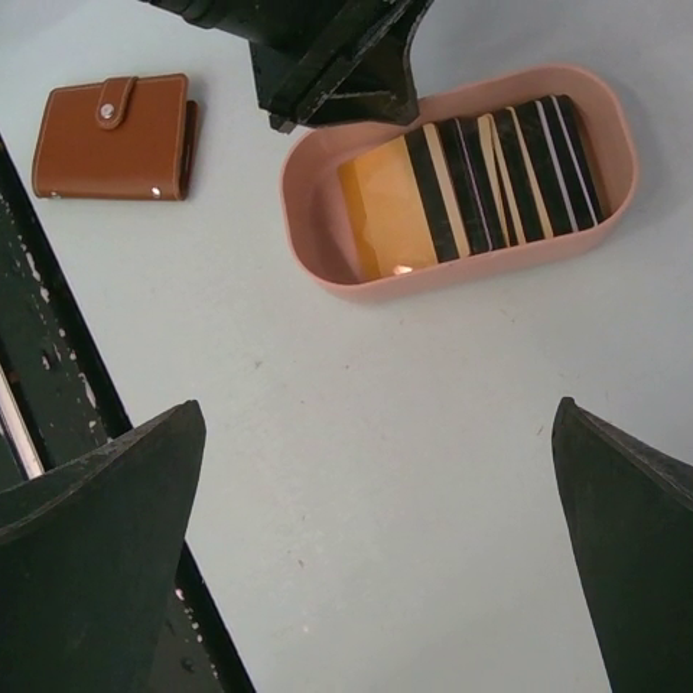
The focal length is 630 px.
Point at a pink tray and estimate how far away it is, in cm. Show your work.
Pixel: (315, 210)
Endpoints: (288, 228), (631, 142)
Apparent size = √((631 − 288)² + (228 − 142)²) = 354 px
Physical size ≈ 19.1 cm
Depth = focal length × physical size / apparent size = 630 × 19.1 / 354 = 34.0 cm
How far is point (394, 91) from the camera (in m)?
0.31
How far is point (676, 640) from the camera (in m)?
0.09
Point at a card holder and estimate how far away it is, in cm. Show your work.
Pixel: (119, 123)
Endpoints: (39, 137), (195, 137)
Apparent size = 195 − 39 = 156 px
Physical size ≈ 10.7 cm
Depth = focal length × physical size / apparent size = 630 × 10.7 / 156 = 43.2 cm
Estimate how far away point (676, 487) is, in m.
0.09
